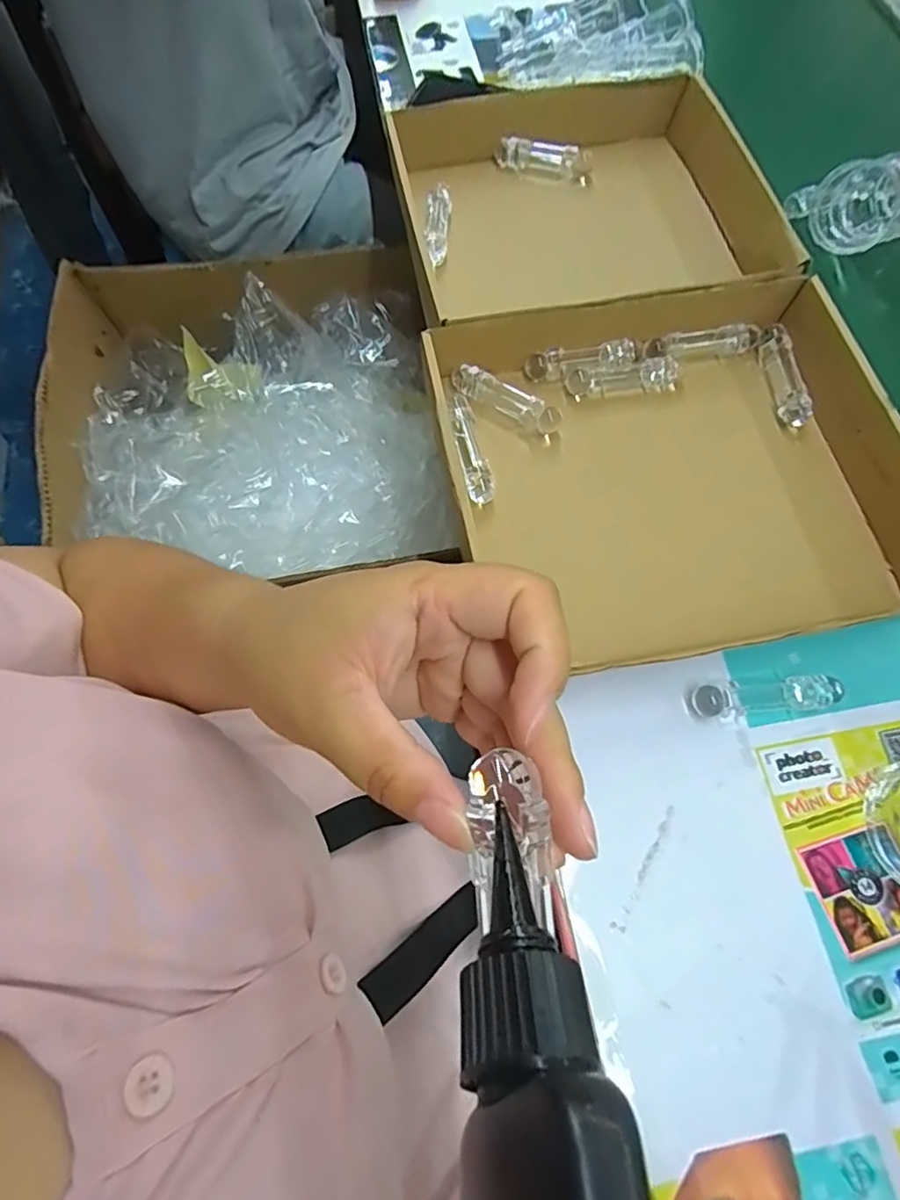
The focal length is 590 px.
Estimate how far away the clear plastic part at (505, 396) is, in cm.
46.6
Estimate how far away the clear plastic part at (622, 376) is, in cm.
47.9
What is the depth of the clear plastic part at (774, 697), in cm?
38.3
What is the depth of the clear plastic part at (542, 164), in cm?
57.6
